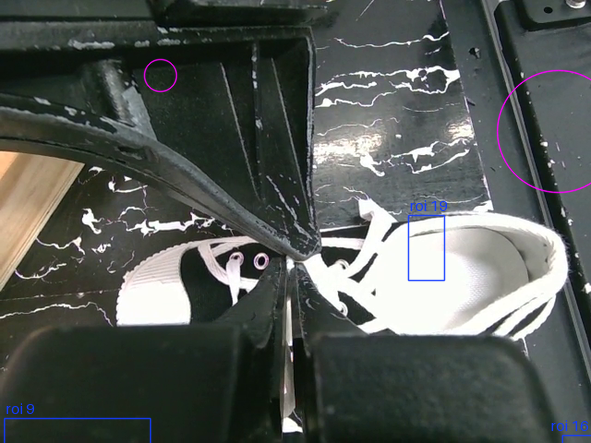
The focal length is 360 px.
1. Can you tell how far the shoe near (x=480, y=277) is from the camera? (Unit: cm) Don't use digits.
twenty centimetres
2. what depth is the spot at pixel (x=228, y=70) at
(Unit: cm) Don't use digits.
eleven centimetres
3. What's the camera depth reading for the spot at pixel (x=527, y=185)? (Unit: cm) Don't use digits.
twenty-five centimetres
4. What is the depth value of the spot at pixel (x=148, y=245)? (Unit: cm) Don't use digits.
twenty-six centimetres
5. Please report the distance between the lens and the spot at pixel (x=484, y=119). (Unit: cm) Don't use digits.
twenty-seven centimetres
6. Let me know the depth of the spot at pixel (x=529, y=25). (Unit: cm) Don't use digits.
twenty-seven centimetres
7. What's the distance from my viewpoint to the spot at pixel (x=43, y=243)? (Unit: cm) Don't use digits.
twenty-six centimetres
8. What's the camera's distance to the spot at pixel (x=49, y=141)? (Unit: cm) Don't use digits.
eight centimetres
